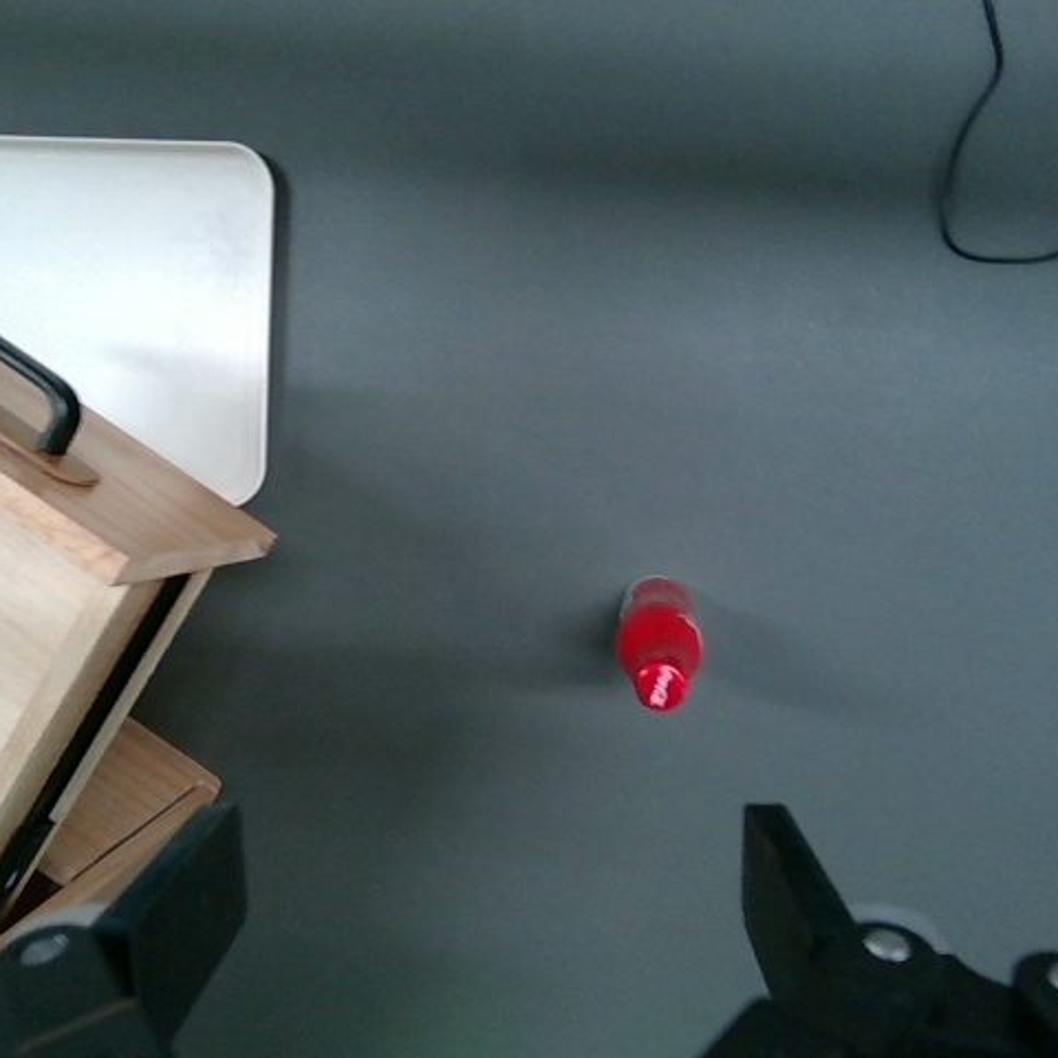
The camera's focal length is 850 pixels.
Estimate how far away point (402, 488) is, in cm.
63.9
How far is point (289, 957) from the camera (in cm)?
69.9
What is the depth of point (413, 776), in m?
0.667
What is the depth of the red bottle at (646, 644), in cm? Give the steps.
Physical span ~ 5.1 cm
Endpoints: (616, 644), (702, 644)
Span in the image = 702 - 616 = 86 px
Depth = focal length * physical span / span in the image = 850 * 5.1 / 86 = 50.4 cm
